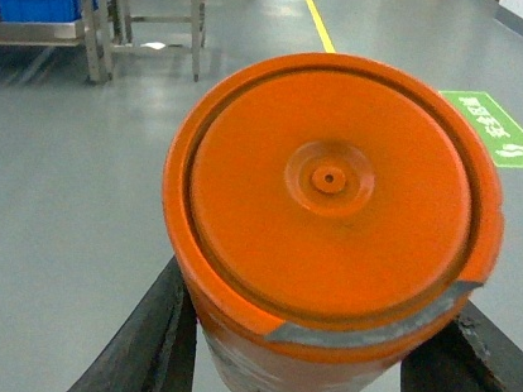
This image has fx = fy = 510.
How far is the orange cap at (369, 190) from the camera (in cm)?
7.0
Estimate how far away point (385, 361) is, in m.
0.068
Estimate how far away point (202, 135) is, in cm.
7.2
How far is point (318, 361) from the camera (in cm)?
6.3
